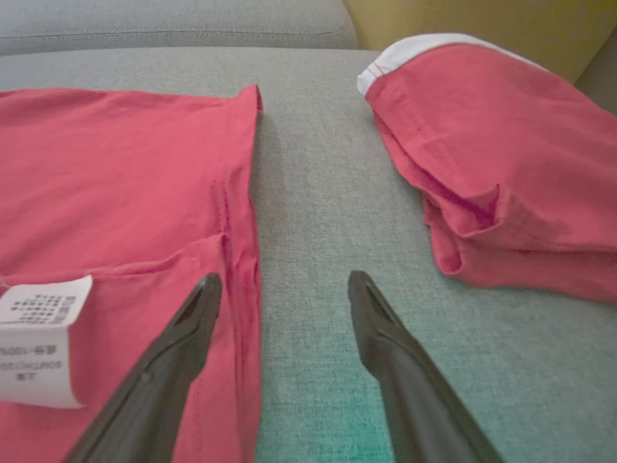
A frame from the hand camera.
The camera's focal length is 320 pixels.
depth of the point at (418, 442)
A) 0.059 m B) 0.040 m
A
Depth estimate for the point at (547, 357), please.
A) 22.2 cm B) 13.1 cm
B
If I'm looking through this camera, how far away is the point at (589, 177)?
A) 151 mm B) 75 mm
A
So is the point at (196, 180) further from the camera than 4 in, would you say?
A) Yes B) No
A
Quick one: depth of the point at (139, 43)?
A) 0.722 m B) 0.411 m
B
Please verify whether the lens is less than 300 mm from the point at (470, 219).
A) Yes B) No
A
